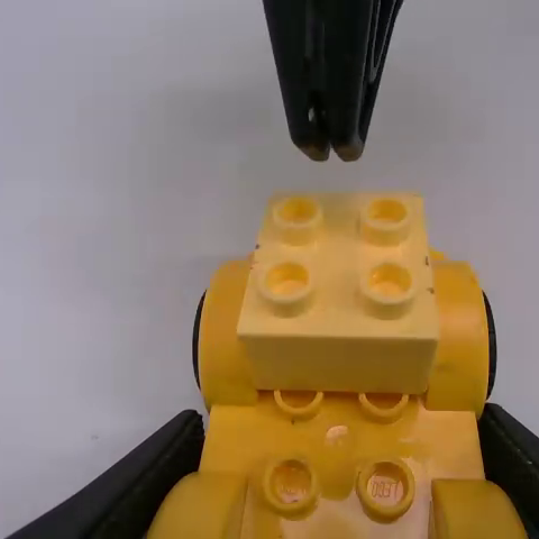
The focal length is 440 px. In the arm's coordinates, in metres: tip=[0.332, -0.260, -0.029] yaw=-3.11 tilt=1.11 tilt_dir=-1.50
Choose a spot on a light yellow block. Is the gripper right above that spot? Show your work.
Light yellow block: pixel (339, 363)
Spot straight below the gripper: (338, 432)
Offset right in the image: about 0.002 m
Offset up in the image: about 0.002 m
Image right, in the arm's axes = (cos(yaw), sin(yaw)) = (cos(-3.11), sin(-3.11)) = (-1.000, -0.032)
Image up, in the arm's axes = (-sin(yaw), cos(yaw)) = (0.032, -1.000)
Move = offset right * image right + offset up * image up = 0.002 * (-1.000, -0.032) + 0.002 * (0.032, -1.000) = (-0.002, -0.002) m
Goal = tip + move = (0.332, -0.260) + (-0.002, -0.002) = (0.330, -0.262) m
Length of the move = sqrt((-0.002)^2 + (-0.002)^2) = 0.003 m
Lined up (within 0.02 m)? 0.003 < 0.02, so yes
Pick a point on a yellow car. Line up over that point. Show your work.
Yellow car: pixel (337, 448)
Spot straight below the gripper: (338, 432)
Offset right in the image: about 0.001 m
Offset up in the image: about -0.008 m
Image right, in the arm's axes = (cos(yaw), sin(yaw)) = (cos(-3.11), sin(-3.11)) = (-1.000, -0.032)
Image up, in the arm's axes = (-sin(yaw), cos(yaw)) = (0.032, -1.000)
Move = offset right * image right + offset up * image up = 0.001 * (-1.000, -0.032) + (-0.008) * (0.032, -1.000) = (-0.001, 0.008) m
Goal = tip + move = (0.332, -0.260) + (-0.001, 0.008) = (0.331, -0.252) m
Length of the move = sqrt((-0.001)^2 + 0.008^2) = 0.008 m
Lined up to begin with (within 0.02 m)? 0.008 < 0.02, so yes
